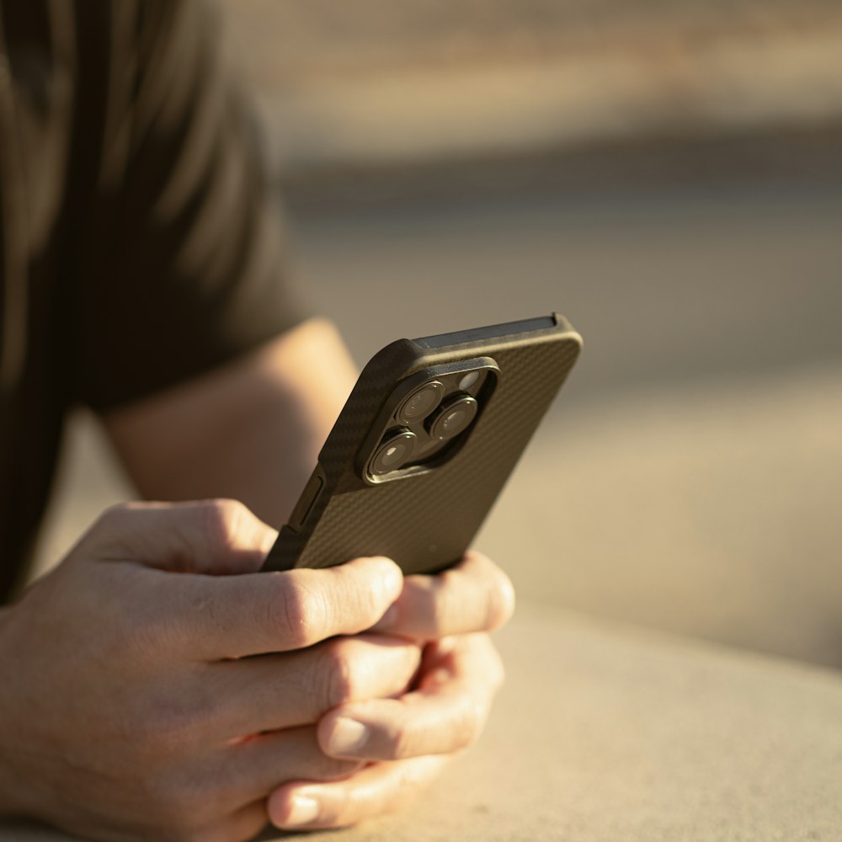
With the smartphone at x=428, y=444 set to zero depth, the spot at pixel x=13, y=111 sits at 19 cm.
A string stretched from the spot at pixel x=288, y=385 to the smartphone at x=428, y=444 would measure 22 cm.
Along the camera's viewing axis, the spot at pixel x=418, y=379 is 47 cm out.
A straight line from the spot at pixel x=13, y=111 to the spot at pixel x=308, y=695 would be 30 cm long.
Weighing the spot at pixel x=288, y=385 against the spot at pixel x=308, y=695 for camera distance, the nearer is the spot at pixel x=308, y=695.
